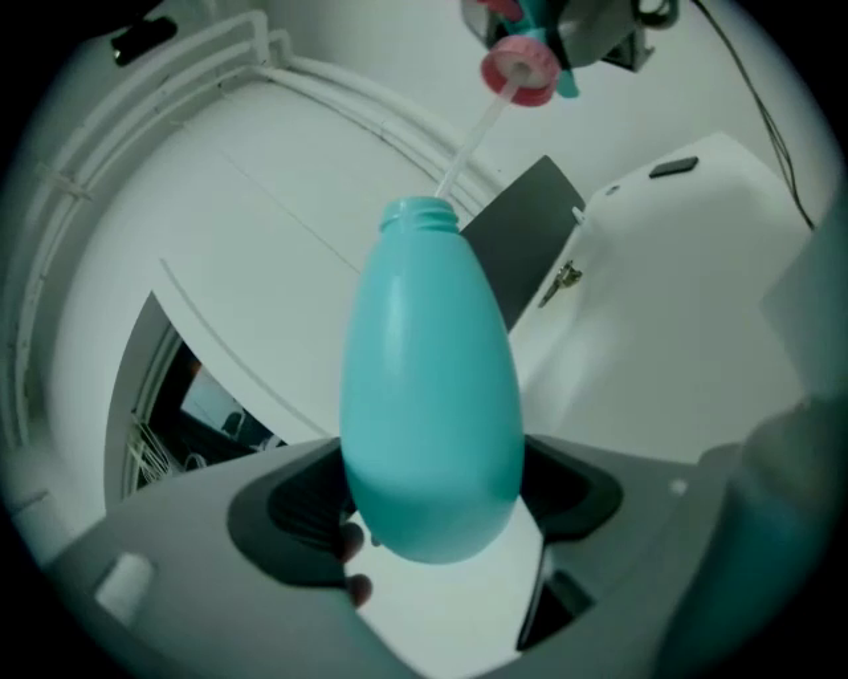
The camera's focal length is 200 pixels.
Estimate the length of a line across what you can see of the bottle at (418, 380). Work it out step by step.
Physical span ≈ 7.2 cm
Opposite edges: (342, 380), (516, 380)
Apparent span = 516 - 342 = 174 px
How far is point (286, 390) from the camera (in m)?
0.517
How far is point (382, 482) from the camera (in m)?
0.066
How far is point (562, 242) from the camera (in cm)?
49.1
